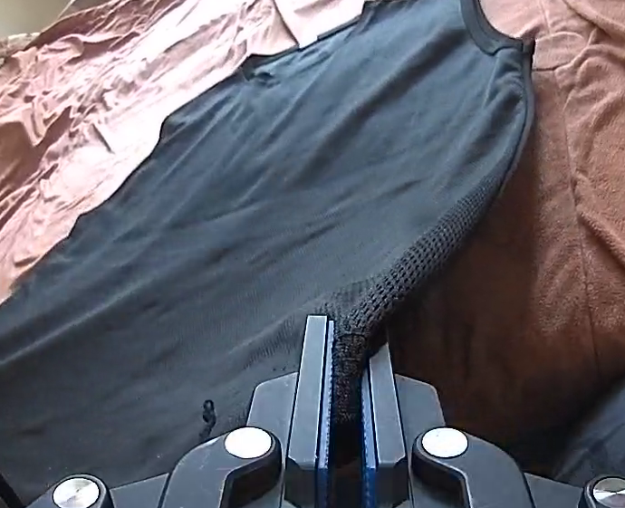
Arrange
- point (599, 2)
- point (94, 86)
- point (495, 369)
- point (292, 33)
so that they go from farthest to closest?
1. point (94, 86)
2. point (292, 33)
3. point (599, 2)
4. point (495, 369)

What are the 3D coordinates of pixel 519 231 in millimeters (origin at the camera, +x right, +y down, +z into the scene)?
(107, -11, 286)

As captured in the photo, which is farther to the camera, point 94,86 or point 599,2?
point 94,86

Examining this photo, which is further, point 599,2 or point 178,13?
point 178,13

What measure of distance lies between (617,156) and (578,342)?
11.1 cm

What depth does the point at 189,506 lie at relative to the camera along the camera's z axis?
0.07m

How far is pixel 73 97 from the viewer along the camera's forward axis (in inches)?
42.70

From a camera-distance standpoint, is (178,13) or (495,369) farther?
(178,13)

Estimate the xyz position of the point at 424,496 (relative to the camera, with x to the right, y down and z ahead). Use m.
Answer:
(0.016, 0.036, 0.080)

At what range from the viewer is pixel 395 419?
9.4 centimetres

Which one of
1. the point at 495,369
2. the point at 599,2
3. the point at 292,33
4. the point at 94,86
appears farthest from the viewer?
the point at 94,86

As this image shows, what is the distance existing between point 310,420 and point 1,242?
0.89m

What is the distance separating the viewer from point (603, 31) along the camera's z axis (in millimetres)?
343

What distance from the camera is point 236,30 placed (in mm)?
822

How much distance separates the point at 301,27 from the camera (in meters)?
0.66

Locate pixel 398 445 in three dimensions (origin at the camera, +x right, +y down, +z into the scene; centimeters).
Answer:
(1.3, 3.0, 8.8)

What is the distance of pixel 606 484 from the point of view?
7.1 cm

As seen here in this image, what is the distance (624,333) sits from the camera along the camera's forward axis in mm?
236

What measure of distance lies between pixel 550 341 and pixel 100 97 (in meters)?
0.96

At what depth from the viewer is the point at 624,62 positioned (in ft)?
1.04

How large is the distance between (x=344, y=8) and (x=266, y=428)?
0.64 meters

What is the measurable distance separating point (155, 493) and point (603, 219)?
0.25 metres

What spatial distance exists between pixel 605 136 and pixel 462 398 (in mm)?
169
